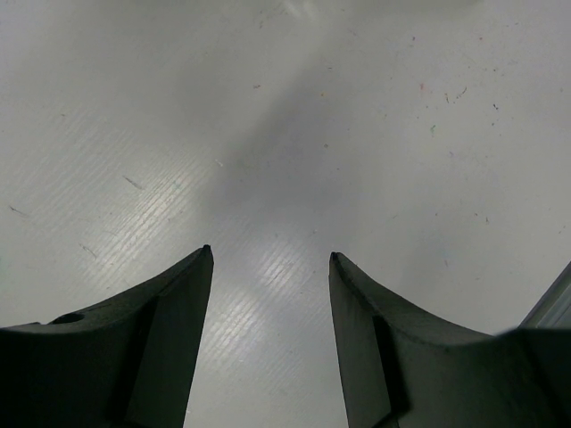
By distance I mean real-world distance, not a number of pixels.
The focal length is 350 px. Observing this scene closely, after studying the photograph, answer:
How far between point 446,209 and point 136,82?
0.955 ft

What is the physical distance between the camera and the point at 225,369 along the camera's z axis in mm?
308

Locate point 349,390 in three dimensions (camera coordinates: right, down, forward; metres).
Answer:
(0.020, 0.055, 0.108)

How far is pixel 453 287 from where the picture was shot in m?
0.341

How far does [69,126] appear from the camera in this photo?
0.262 meters

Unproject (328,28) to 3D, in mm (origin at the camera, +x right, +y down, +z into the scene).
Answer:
(37, -157, 288)

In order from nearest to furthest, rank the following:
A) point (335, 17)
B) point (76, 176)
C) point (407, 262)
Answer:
1. point (76, 176)
2. point (335, 17)
3. point (407, 262)

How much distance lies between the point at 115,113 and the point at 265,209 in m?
0.139

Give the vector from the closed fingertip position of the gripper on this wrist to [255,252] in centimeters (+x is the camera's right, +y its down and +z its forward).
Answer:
(-1.9, 1.4, 15.1)

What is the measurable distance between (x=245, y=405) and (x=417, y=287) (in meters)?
0.194

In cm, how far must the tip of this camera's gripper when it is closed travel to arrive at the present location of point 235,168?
15.4

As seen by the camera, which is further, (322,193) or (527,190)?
(527,190)

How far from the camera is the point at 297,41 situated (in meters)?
0.285

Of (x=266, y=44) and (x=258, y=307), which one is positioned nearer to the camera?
(x=266, y=44)

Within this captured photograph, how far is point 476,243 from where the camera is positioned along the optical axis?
340mm

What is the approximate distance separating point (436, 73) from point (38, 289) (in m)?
0.380

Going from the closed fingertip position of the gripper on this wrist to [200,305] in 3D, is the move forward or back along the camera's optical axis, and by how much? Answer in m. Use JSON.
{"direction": "back", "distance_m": 0.020}

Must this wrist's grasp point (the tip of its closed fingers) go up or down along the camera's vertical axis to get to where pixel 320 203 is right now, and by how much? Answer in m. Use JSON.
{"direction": "up", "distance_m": 0.029}

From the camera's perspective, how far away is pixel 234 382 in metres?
0.311

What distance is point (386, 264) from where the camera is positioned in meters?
0.324

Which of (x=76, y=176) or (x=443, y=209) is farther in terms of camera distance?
(x=443, y=209)

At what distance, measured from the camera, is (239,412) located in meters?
0.315

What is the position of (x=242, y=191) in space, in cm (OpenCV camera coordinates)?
(-3.5, -2.1, 29.2)

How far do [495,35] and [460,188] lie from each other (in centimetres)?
14.3

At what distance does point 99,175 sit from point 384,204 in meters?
0.240

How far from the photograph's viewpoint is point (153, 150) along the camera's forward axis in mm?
275

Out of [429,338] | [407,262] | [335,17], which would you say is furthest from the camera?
[407,262]
